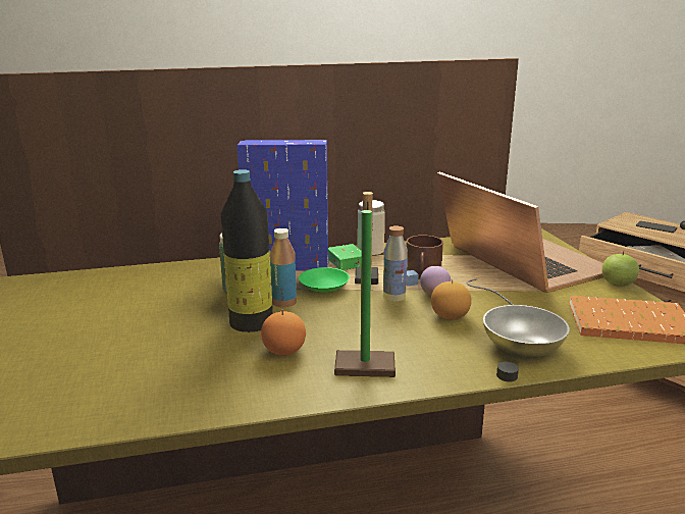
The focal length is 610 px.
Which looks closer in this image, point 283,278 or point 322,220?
point 283,278

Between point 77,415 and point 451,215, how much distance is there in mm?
994

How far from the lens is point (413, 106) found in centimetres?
179.9

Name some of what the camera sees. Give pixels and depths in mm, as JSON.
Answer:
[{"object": "book", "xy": [633, 320], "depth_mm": 1197}, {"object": "cap", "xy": [507, 371], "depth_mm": 1027}, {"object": "bottle", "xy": [394, 265], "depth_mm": 1289}]

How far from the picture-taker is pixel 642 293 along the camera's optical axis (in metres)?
1.354

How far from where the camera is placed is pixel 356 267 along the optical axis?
145.7 centimetres

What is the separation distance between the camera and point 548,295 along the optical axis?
134.6 centimetres

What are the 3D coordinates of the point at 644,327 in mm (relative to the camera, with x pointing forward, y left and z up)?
(1170, -574, -134)

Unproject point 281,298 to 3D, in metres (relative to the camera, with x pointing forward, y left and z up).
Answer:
(1.286, 0.129, -0.087)

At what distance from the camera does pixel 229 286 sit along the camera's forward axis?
1171 mm

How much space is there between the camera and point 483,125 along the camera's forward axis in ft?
6.144

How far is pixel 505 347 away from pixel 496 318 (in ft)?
0.341

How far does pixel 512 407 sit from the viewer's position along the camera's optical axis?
8.238 feet

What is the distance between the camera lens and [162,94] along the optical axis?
1.624 meters

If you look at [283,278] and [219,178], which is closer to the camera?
[283,278]

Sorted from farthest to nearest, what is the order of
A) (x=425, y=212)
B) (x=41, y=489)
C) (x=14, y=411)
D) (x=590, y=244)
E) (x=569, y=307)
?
(x=590, y=244), (x=41, y=489), (x=425, y=212), (x=569, y=307), (x=14, y=411)

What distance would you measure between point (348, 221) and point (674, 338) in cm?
98.4

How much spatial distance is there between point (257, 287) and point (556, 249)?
82.2 cm
